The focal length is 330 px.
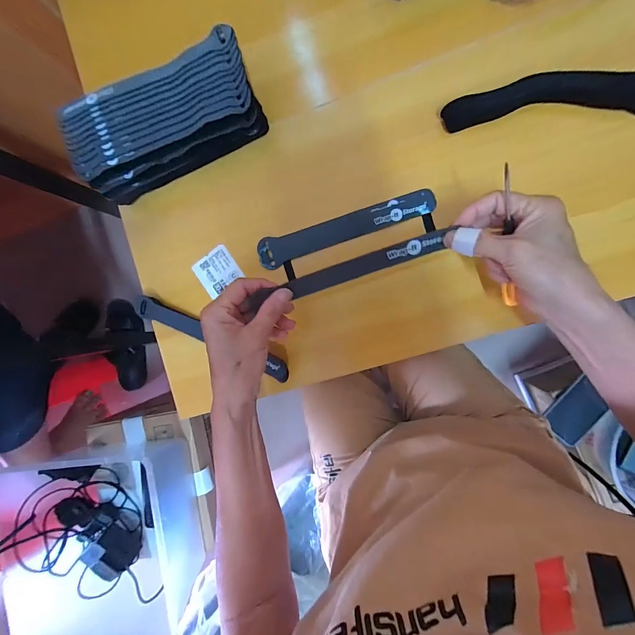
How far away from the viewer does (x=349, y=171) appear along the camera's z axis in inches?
14.34

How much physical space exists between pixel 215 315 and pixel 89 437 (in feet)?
1.986

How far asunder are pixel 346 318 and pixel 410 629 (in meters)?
0.274

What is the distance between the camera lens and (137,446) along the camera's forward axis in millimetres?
638

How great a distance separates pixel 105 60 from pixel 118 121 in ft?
0.508

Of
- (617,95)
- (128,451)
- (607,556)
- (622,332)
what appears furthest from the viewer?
(128,451)

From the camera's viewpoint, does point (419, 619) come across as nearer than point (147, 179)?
Yes

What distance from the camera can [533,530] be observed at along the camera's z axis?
8.79 inches

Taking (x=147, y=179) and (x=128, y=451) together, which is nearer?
(x=147, y=179)

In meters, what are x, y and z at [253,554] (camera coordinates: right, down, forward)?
(-0.056, 0.207, 0.286)

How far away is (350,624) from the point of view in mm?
208

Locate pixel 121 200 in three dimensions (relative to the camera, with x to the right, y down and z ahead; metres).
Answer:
(-0.231, -0.138, 0.385)

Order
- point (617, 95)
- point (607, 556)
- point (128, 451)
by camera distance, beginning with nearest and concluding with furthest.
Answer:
point (607, 556)
point (617, 95)
point (128, 451)

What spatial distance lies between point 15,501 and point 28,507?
24mm

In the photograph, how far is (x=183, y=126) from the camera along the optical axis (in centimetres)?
33.9

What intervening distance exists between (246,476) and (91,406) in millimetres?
738

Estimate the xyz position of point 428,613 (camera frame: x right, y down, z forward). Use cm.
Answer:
(6.8, 18.2, 20.1)

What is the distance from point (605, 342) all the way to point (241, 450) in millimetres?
303

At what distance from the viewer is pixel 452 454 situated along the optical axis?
0.353 meters

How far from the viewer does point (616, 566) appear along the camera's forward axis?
18.3 centimetres

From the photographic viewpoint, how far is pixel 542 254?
9.54 inches

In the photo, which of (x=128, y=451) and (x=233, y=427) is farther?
(x=128, y=451)

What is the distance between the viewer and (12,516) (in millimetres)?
554
